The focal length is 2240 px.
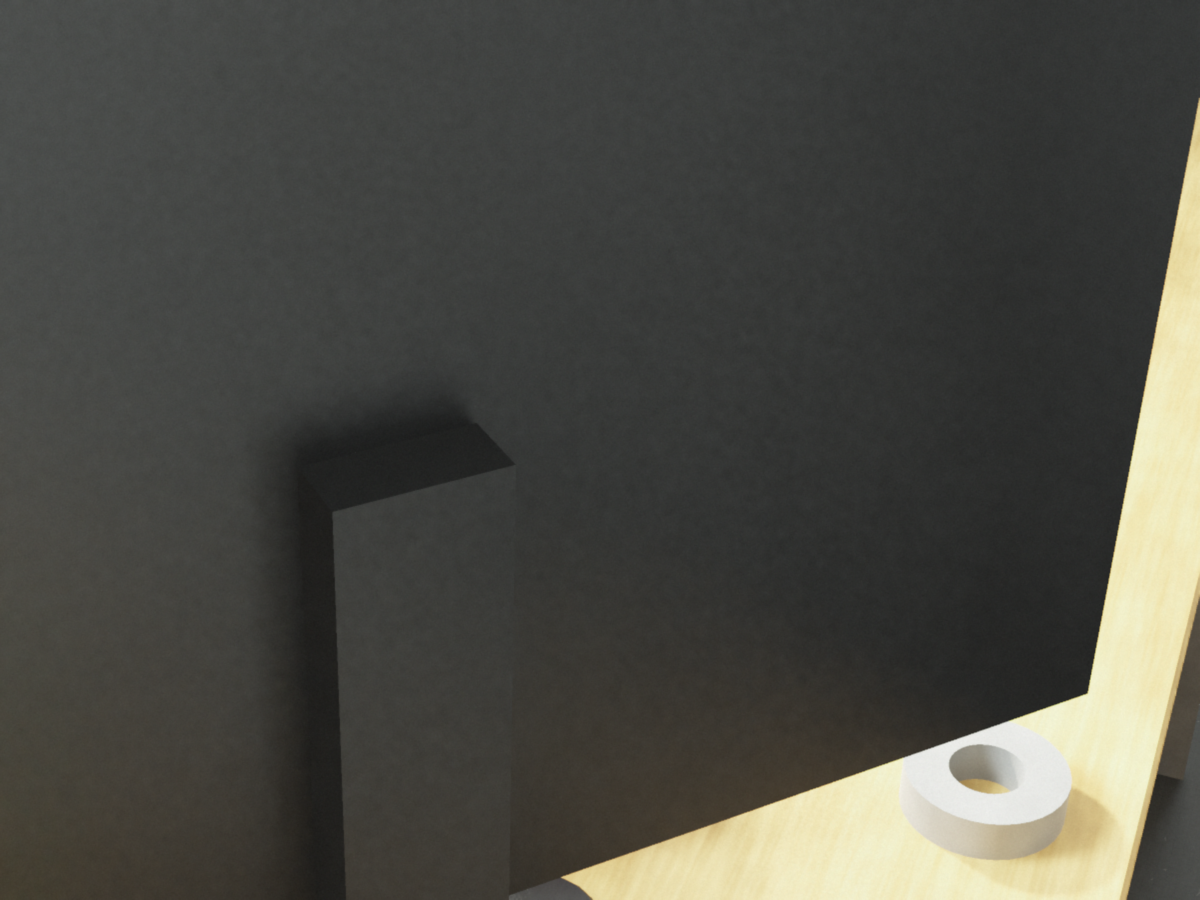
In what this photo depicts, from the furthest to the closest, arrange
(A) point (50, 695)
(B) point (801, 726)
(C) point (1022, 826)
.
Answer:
(C) point (1022, 826)
(B) point (801, 726)
(A) point (50, 695)

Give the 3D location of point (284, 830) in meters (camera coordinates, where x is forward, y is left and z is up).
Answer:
(0.683, 0.096, -0.116)

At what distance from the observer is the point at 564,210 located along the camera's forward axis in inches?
24.44

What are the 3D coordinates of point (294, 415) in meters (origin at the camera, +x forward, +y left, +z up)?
(0.610, 0.083, 0.009)

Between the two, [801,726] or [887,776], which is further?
[887,776]

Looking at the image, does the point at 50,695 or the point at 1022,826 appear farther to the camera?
the point at 1022,826

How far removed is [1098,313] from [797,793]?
199 millimetres

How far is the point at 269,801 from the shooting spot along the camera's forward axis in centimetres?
67.4

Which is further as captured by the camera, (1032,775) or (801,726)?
(1032,775)

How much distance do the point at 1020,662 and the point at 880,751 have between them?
0.207 feet

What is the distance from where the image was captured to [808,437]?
27.97 inches

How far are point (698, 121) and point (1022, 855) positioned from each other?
1.325 feet

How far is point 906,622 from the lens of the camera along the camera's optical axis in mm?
778

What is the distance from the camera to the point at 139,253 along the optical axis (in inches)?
22.16

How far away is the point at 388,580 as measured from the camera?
62.0 centimetres

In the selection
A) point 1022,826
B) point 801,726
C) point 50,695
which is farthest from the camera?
point 1022,826

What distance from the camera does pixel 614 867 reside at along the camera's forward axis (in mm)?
893

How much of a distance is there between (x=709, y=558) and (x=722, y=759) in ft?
0.288

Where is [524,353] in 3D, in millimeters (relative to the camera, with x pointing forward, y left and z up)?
(638, 22, 28)

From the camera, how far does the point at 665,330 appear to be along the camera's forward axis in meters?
0.660

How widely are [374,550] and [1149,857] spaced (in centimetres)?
142.4

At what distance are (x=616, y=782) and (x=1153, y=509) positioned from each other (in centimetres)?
48.0

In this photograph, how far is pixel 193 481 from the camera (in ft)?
1.983
